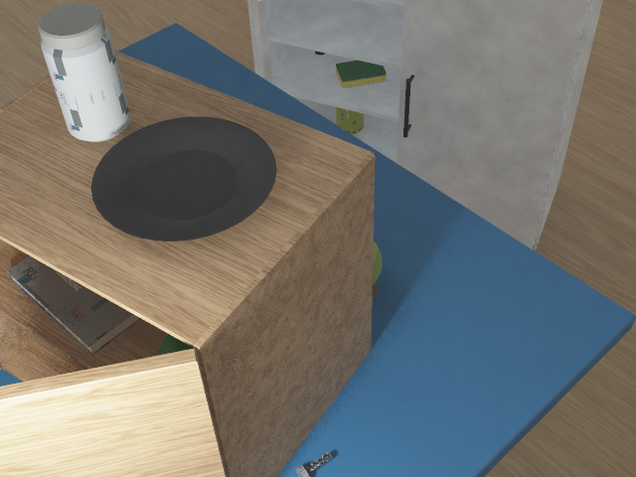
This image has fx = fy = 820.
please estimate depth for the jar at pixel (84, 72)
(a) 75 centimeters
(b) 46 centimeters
(a)
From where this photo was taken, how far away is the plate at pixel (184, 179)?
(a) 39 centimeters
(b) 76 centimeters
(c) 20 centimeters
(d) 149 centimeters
(b)
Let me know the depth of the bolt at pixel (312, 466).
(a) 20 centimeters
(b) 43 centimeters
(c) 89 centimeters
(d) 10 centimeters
(c)
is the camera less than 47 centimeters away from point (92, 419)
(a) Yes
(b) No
(b)
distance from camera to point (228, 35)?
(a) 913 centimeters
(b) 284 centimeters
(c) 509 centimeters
(b)
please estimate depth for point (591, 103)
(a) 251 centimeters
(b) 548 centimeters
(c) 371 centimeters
(a)
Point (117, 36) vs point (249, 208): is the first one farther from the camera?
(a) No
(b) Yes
(b)
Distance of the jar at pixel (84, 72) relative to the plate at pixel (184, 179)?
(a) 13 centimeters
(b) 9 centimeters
(a)
